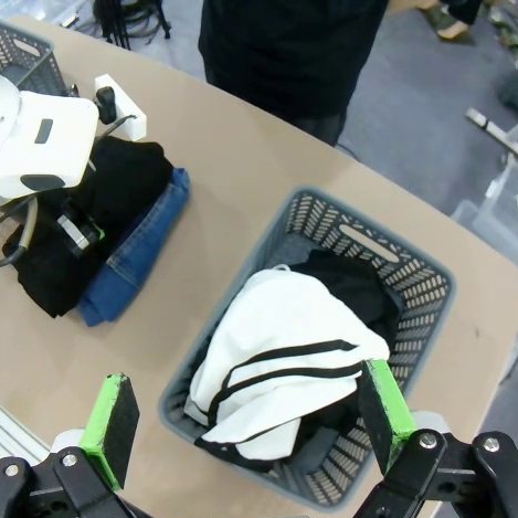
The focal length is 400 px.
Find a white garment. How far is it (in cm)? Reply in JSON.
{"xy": [282, 309], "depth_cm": 39.8}
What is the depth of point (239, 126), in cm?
59.5
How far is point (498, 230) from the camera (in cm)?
144.3
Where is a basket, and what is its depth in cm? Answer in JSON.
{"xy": [24, 60], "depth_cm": 56.3}
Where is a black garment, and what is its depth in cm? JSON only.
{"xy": [129, 179], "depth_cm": 44.5}
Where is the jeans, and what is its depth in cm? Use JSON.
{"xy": [119, 281], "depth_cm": 47.5}
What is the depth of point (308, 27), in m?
0.513
